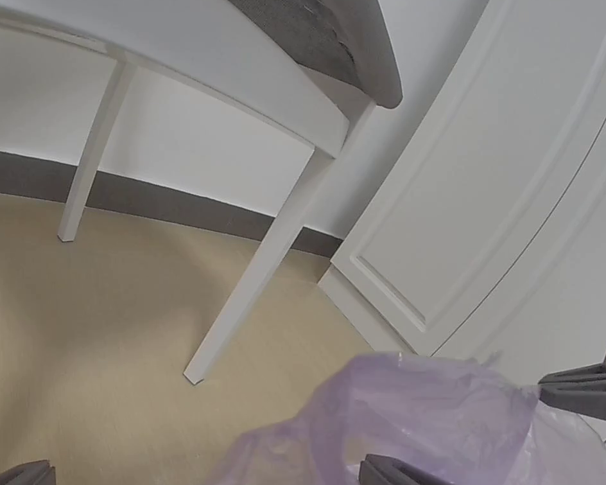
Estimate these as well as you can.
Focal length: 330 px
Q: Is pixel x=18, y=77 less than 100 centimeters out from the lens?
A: Yep
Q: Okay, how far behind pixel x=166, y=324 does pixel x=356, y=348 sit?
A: 34.8 centimeters
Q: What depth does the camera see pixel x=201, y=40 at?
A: 12.1 centimeters
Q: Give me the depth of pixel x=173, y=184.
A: 80.1 centimeters
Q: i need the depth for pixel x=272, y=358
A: 59.6 centimeters
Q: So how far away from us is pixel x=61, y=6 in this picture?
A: 6.9 centimeters
